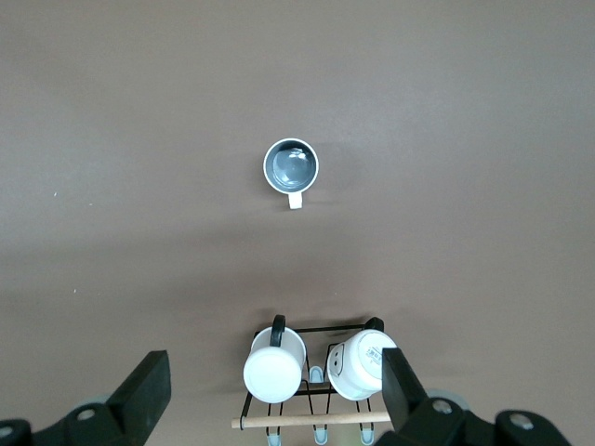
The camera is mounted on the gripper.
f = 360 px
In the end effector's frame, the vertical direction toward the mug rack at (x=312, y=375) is down.
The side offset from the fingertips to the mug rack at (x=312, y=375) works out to 3 centimetres to the right.
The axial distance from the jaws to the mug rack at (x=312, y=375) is 36 centimetres.
